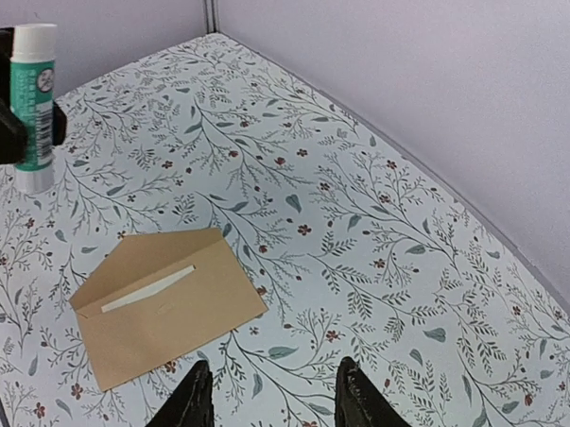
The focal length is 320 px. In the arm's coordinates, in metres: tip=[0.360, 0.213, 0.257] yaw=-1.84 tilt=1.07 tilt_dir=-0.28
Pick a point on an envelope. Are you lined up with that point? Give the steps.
Envelope: pixel (167, 292)
Where the gripper would land if lowered vertically: (268, 400)
Error right in the image ≈ -0.119 m
Error up in the image ≈ 0.123 m
Image right, in the arm's axes = (cos(yaw), sin(yaw)) = (cos(-1.84), sin(-1.84)) = (-0.266, -0.964)
Image up, in the arm's axes = (-sin(yaw), cos(yaw)) = (0.964, -0.266)
Move = error right × image right + error up × image up = -0.119 × (-0.266, -0.964) + 0.123 × (0.964, -0.266) = (0.150, 0.082) m
Target = tip + move = (0.360, 0.213) + (0.150, 0.082) = (0.510, 0.295) m
Distance to move = √(0.150² + 0.082²) = 0.171 m
Lined up (within 0.02 m)? 0.171 ≥ 0.02, so no
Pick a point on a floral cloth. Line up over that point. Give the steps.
Floral cloth: pixel (373, 268)
Where the gripper would land if lowered vertically: (268, 400)
Error right in the image ≈ 0.134 m
Error up in the image ≈ 0.153 m
Image right, in the arm's axes = (cos(yaw), sin(yaw)) = (cos(-1.84), sin(-1.84)) = (-0.266, -0.964)
Image up, in the arm's axes = (-sin(yaw), cos(yaw)) = (0.964, -0.266)
Move = error right × image right + error up × image up = 0.134 × (-0.266, -0.964) + 0.153 × (0.964, -0.266) = (0.112, -0.170) m
Target = tip + move = (0.360, 0.213) + (0.112, -0.170) = (0.472, 0.043) m
Distance to move = √(0.112² + (-0.170)²) = 0.204 m
Lined up before the move (within 0.02 m)? 0.204 ≥ 0.02, so no
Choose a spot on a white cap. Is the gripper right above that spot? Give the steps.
White cap: pixel (33, 39)
Where the gripper would land if lowered vertically: (268, 400)
Error right in the image ≈ -0.089 m
Error up in the image ≈ 0.092 m
Image right, in the arm's axes = (cos(yaw), sin(yaw)) = (cos(-1.84), sin(-1.84)) = (-0.266, -0.964)
Image up, in the arm's axes = (-sin(yaw), cos(yaw)) = (0.964, -0.266)
Move = error right × image right + error up × image up = -0.089 × (-0.266, -0.964) + 0.092 × (0.964, -0.266) = (0.112, 0.061) m
Target = tip + move = (0.360, 0.213) + (0.112, 0.061) = (0.472, 0.274) m
Distance to move = √(0.112² + 0.061²) = 0.128 m
Lined up (within 0.02 m)? 0.128 ≥ 0.02, so no
